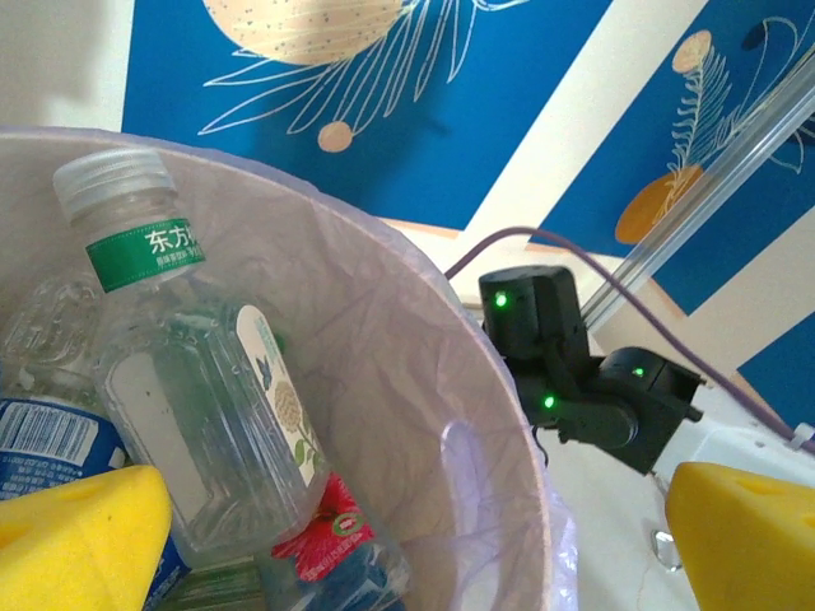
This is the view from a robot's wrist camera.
Query: If you subtract the horizontal image position of the green label @ (147, 253) from that of the lilac bag liner @ (420, 383), measured from the left edge, is the result positive?
a: no
b: yes
Result: b
Query: Imagine showing someone this image flipped left-to-right; which object would they see farther right, the lilac bag liner @ (420, 383) or the green label @ (147, 253)?
a: the lilac bag liner
b: the green label
Result: b
